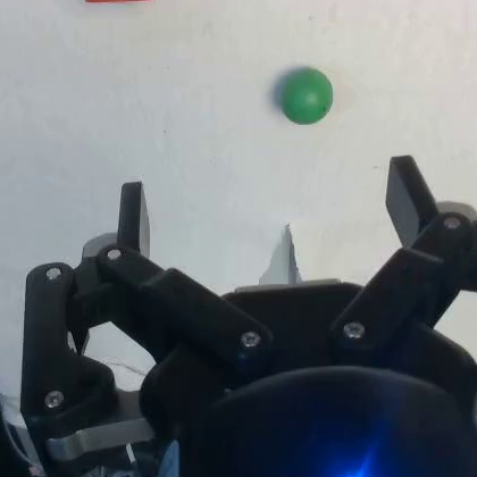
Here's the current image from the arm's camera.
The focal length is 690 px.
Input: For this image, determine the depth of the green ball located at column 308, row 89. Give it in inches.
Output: Around 21.7 in
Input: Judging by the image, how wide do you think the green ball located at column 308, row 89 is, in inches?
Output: Around 1.6 in
